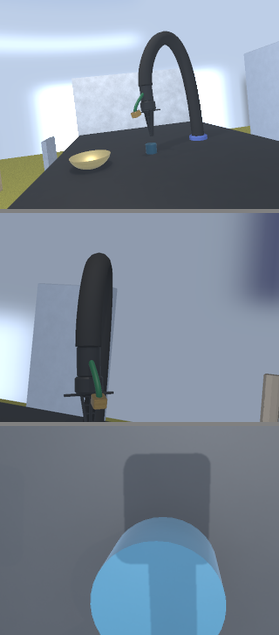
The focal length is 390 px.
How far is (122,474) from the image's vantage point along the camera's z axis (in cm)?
16.7

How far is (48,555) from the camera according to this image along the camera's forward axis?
17.9 centimetres

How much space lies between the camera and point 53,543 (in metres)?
0.178

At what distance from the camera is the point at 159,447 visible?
0.162 m
